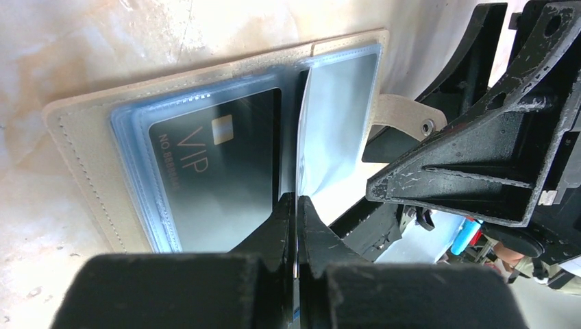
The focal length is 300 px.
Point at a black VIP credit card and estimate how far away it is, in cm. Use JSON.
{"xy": [216, 143], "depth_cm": 12.5}
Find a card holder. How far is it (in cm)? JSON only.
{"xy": [77, 116], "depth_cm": 8.9}
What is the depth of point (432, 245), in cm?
63.1
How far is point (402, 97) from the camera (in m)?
0.18
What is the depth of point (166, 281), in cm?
3.2
